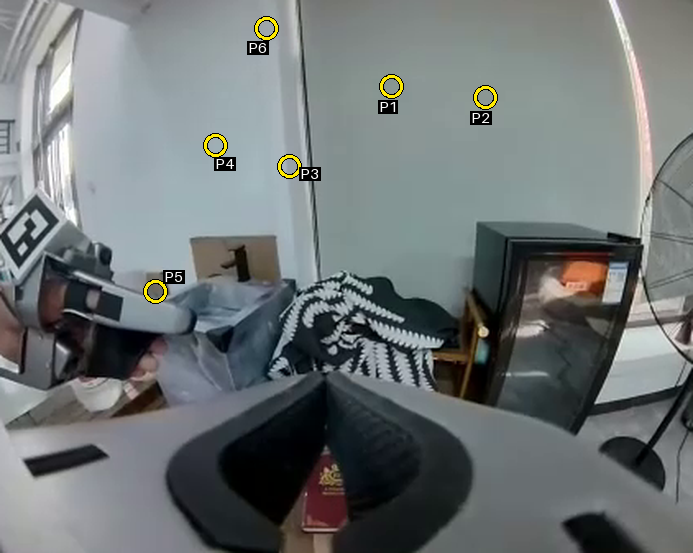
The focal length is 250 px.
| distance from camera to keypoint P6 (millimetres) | 826 |
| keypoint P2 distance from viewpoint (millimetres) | 914 |
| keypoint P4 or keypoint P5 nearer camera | keypoint P4 |
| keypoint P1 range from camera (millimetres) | 1003 |
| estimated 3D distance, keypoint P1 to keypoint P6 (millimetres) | 681 |
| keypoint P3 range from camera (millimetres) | 1051 |
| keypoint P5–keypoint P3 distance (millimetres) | 1369 |
